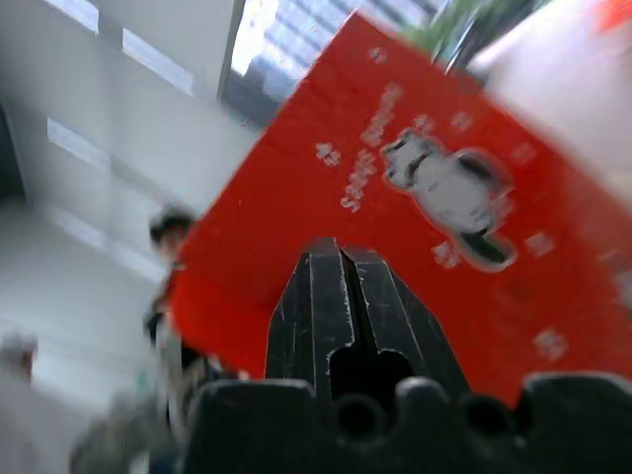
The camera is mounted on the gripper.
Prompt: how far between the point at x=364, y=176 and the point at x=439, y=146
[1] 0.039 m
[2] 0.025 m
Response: [1] 0.039 m

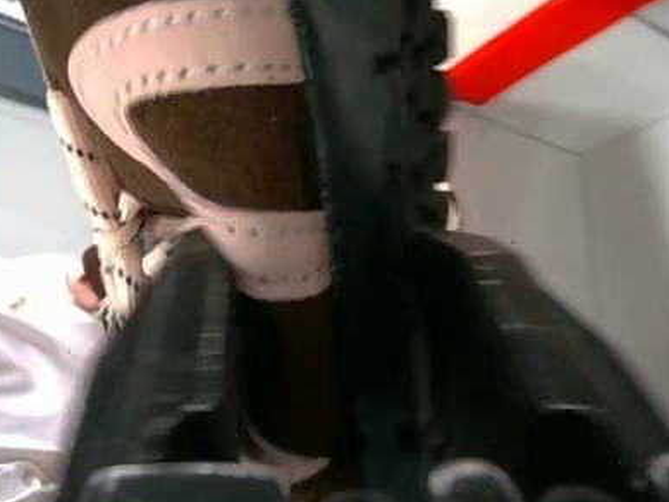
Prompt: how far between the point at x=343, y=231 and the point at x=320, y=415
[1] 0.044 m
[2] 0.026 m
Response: [2] 0.026 m

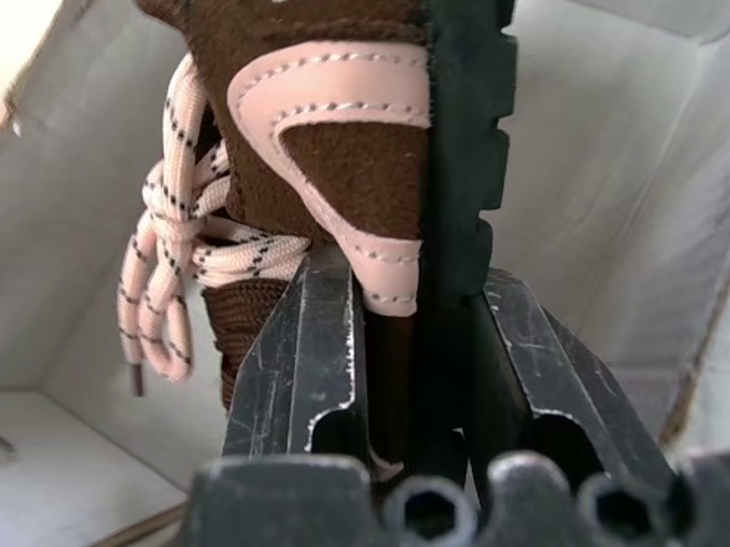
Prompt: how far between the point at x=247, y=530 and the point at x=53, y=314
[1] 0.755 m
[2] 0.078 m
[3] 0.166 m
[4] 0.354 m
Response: [3] 0.166 m

